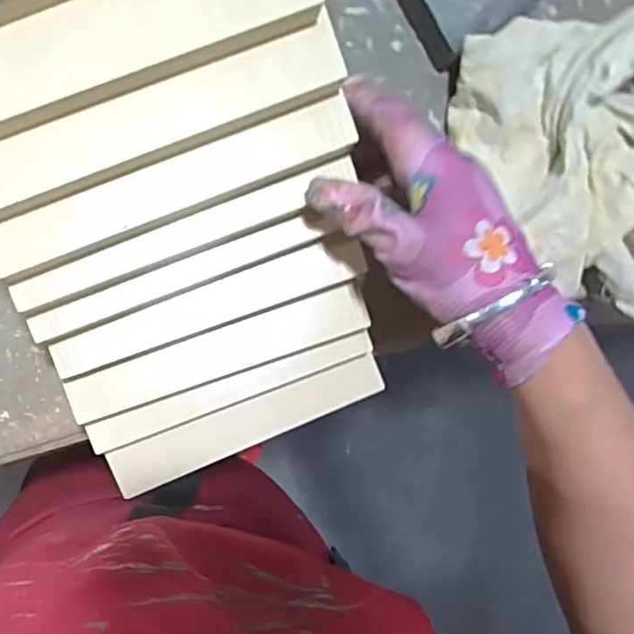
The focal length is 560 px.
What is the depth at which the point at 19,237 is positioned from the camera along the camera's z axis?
27.4 centimetres

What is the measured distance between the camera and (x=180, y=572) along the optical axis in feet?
0.65

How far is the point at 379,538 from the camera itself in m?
1.36

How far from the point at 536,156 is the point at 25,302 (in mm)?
348

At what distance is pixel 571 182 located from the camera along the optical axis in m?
0.42

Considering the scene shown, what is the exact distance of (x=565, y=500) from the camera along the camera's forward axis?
0.31m

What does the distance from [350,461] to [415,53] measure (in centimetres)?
103.0

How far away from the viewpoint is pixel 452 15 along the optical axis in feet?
1.43

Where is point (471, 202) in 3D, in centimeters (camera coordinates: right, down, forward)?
(7.0, -5.1, 31.4)

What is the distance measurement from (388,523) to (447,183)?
3.891 feet

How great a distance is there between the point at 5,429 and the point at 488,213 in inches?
12.90

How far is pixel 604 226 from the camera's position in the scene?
43.1cm

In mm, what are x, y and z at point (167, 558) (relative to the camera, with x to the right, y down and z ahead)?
(-59, 97, 203)

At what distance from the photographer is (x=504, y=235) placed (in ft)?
1.04

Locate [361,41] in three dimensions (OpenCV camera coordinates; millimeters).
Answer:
(22, -185, 449)

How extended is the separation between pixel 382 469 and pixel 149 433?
104.7 centimetres

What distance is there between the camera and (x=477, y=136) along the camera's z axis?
1.417 feet

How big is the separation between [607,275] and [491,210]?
174 millimetres
